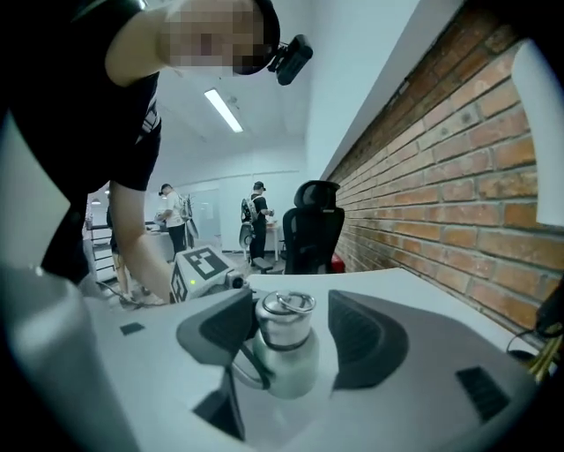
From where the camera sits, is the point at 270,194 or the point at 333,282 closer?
the point at 333,282

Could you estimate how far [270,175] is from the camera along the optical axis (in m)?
3.11

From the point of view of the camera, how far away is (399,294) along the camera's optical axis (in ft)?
0.90

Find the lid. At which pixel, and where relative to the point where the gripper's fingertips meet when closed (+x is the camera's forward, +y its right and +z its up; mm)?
(284, 320), offset (-3, 5, -31)

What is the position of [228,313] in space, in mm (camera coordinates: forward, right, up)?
(66, -34, -51)

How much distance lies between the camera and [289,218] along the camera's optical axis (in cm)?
68.4

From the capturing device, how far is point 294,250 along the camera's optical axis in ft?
2.45

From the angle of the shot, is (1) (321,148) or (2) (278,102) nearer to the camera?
(1) (321,148)

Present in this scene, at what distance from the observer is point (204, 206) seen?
3382 mm

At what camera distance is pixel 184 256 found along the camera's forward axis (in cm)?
15.9

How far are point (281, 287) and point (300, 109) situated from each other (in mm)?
2946

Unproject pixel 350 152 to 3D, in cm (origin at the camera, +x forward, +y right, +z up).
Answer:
(88.5, 48.3, 56.2)

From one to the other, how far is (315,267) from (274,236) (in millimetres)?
2058

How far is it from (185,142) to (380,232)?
4587 millimetres

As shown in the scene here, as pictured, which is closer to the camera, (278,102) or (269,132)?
(278,102)

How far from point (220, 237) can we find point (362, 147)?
3663mm

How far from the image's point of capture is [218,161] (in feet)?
10.40

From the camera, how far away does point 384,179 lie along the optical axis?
20.98 inches
